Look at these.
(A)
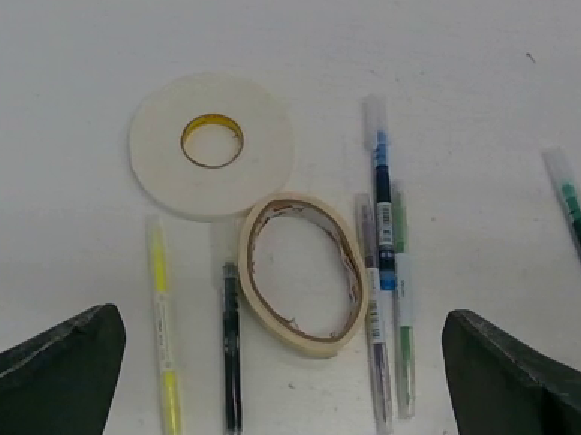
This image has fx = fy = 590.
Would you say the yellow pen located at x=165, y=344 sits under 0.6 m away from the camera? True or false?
true
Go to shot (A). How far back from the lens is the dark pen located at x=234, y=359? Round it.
~0.34 m
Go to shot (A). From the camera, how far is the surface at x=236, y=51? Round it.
~0.44 m
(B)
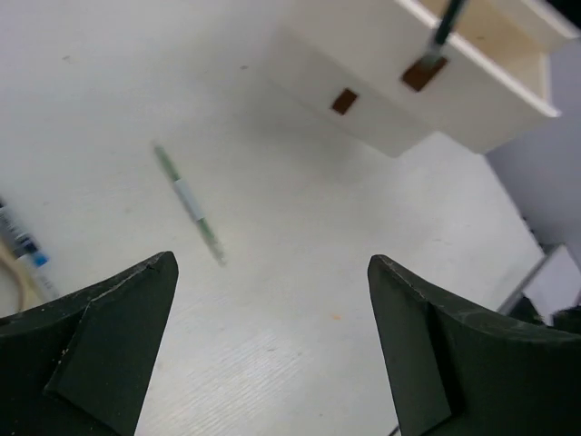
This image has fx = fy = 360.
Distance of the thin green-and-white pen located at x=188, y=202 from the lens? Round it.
~0.38 m
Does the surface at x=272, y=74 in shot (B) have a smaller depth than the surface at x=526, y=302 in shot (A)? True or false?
false
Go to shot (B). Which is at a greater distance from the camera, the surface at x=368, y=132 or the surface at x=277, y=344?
the surface at x=368, y=132
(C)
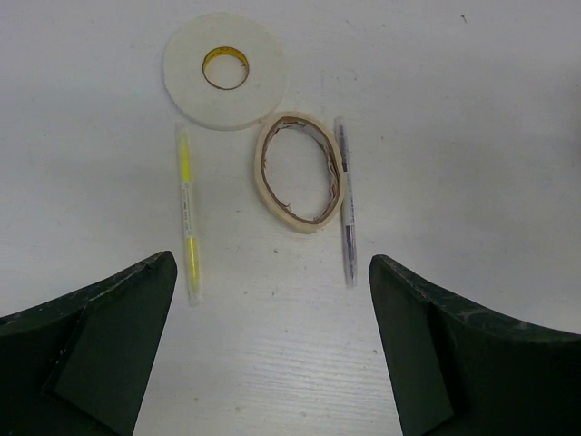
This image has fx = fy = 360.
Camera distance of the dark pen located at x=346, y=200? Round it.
~0.32 m
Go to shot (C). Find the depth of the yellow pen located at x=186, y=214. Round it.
~0.30 m
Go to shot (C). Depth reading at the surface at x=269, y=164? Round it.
~0.32 m
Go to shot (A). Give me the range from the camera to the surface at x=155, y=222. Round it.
~0.38 m
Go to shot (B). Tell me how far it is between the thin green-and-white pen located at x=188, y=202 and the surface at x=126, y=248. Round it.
~0.08 m
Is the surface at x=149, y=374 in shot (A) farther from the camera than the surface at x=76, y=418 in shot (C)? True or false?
true
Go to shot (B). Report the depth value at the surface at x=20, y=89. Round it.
~0.34 m
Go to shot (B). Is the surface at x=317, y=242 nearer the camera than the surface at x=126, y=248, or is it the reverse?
the surface at x=126, y=248
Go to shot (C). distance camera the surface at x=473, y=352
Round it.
~0.07 m
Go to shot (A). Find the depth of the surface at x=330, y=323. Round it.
~0.36 m
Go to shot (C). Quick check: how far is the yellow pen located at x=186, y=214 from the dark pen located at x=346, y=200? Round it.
~0.14 m
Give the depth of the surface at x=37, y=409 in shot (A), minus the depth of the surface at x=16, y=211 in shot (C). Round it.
-0.18 m
